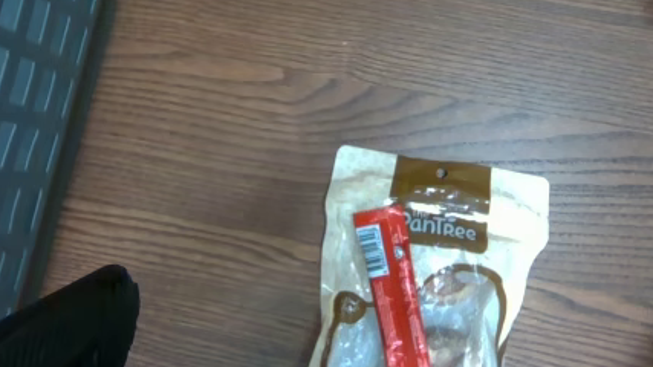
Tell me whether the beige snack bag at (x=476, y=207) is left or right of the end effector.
Easy: right.
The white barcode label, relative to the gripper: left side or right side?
Left, that's it.
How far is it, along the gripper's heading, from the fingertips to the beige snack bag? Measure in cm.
Roughly 21.4 cm ahead of the tips.
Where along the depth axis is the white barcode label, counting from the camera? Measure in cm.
32.7 cm from the camera.
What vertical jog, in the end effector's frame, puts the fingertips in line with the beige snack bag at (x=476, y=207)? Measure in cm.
Go 13.5 cm down.
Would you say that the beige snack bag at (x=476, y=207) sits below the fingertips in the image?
No.
